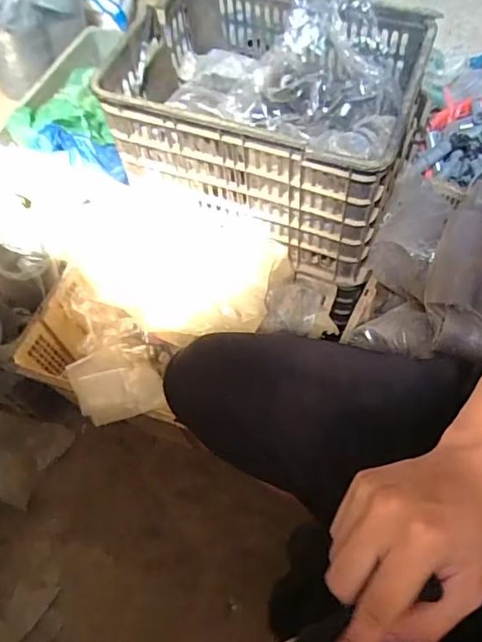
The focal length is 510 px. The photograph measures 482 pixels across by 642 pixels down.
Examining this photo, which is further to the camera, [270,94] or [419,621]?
[270,94]

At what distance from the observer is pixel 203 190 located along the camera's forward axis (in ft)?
2.824

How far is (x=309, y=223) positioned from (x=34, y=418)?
2.171ft

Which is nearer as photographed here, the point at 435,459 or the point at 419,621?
the point at 419,621

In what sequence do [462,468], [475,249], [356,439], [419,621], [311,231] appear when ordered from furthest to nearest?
[311,231] → [475,249] → [356,439] → [462,468] → [419,621]

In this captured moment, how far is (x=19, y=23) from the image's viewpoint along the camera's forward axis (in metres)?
1.553

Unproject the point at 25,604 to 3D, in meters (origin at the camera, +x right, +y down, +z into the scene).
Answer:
(-0.373, 0.495, 0.890)

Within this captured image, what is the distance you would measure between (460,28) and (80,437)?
1726 millimetres

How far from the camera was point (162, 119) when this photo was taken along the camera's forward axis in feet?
2.499

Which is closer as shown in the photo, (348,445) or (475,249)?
(348,445)

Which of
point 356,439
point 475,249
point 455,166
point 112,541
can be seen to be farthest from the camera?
point 455,166

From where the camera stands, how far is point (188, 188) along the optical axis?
86.9 centimetres

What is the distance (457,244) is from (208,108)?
448mm

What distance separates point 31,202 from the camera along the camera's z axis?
1198 millimetres

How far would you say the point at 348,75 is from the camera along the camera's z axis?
85.7 cm

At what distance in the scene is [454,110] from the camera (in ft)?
4.060

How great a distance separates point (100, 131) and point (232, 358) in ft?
2.658

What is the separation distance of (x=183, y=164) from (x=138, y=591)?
0.733 m

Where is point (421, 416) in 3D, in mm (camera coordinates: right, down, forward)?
(171, 90, 462)

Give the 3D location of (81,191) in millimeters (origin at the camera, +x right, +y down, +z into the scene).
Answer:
(-325, -265, 1124)

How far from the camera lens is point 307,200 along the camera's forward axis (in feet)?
2.576

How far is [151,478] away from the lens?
3.239 feet

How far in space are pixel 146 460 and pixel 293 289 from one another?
0.459 m
